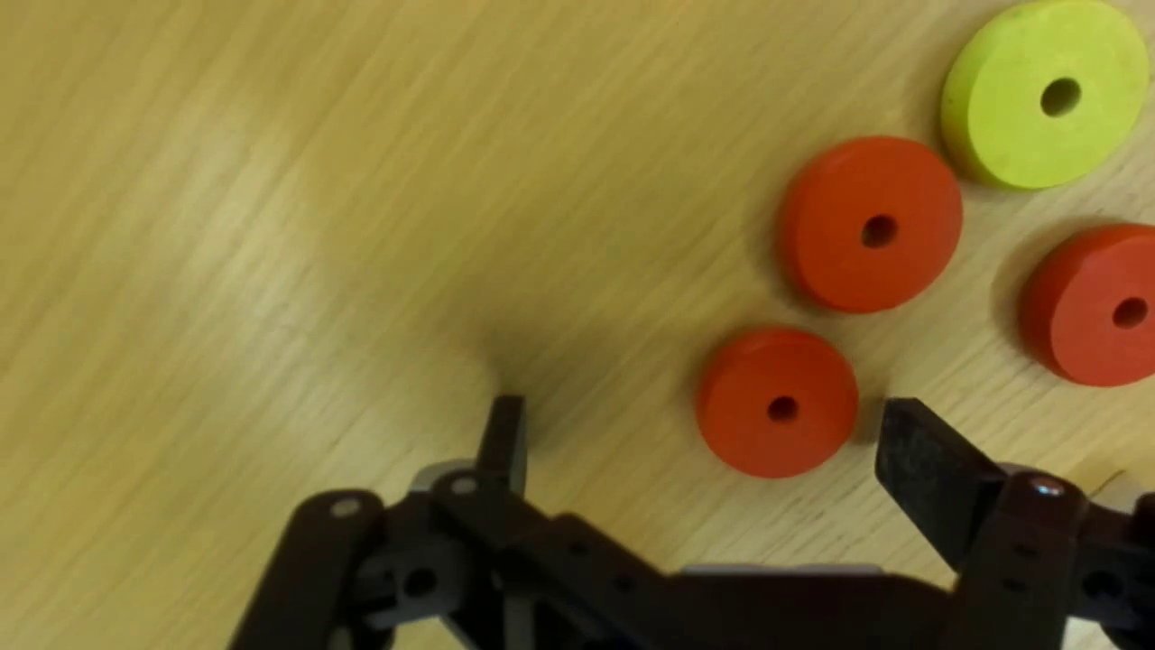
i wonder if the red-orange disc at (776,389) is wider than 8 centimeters nope
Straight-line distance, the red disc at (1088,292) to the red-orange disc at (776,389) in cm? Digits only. 6.9
